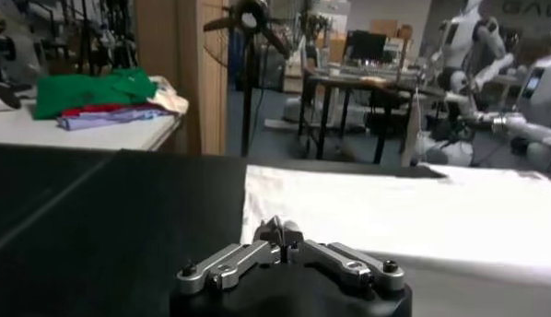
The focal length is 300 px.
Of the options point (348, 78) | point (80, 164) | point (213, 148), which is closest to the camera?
point (80, 164)

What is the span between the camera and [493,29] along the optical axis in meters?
2.296

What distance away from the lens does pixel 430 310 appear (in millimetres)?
275

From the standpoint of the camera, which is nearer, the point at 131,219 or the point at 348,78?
the point at 131,219

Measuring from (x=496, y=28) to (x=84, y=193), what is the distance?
9.416 feet

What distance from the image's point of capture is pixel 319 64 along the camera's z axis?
3962mm

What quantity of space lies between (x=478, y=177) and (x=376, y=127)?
3.437 metres

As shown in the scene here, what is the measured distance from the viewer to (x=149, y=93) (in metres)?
0.780

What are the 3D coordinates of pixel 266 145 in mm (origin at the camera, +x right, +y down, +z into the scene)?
(-90, -133, 3054)

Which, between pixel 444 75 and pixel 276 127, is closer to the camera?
pixel 444 75

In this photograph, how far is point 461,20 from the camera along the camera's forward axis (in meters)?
2.442

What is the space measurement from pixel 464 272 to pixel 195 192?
34.8cm

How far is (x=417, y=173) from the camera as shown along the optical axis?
57.2 centimetres

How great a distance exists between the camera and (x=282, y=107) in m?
4.686

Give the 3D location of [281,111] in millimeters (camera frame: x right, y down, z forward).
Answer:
(84, -688, 4424)

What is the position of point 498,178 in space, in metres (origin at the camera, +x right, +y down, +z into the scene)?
(0.412, 0.037, 0.562)

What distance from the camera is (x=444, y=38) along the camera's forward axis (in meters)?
2.567

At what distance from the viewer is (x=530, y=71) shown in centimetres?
168.3

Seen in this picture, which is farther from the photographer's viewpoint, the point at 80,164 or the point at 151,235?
the point at 80,164

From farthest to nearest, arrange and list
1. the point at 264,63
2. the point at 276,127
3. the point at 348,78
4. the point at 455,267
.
the point at 264,63
the point at 276,127
the point at 348,78
the point at 455,267

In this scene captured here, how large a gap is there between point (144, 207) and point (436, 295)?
0.349 metres

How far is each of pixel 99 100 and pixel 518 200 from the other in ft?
2.892

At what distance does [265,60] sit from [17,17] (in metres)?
4.320
